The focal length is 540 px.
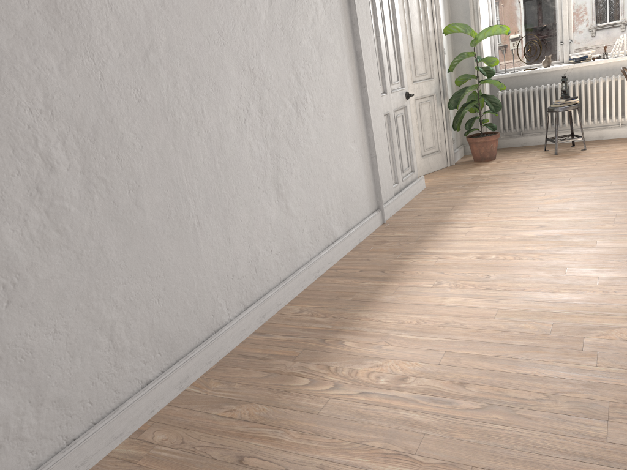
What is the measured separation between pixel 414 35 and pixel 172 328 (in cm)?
475

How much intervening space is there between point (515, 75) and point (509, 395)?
5651 mm

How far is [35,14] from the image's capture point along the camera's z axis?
6.58 feet

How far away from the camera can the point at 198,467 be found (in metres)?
2.06

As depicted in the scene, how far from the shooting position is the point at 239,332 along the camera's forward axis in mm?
3011

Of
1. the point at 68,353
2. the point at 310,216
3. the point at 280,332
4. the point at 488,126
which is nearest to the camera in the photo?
the point at 68,353

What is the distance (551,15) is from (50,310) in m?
6.78

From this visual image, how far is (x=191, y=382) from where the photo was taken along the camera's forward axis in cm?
268

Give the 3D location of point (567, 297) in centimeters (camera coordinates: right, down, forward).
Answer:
(134, 31, 287)

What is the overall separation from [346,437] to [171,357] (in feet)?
3.21

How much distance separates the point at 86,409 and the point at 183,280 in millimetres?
740

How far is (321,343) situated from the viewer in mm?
2852

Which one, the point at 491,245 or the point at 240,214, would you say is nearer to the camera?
the point at 240,214

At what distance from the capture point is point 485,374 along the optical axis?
2.32 m

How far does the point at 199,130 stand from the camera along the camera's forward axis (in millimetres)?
2776

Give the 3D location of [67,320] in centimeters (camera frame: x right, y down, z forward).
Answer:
(-96, 31, 212)

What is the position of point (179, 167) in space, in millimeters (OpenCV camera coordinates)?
(-656, -353, 2649)

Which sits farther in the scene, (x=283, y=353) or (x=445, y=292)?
(x=445, y=292)

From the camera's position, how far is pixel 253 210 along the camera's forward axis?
125 inches

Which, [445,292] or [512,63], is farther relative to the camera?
[512,63]

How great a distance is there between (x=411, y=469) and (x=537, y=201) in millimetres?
3364

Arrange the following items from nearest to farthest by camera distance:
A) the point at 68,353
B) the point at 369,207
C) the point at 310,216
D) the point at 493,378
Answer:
1. the point at 68,353
2. the point at 493,378
3. the point at 310,216
4. the point at 369,207

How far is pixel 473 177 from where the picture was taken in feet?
19.3
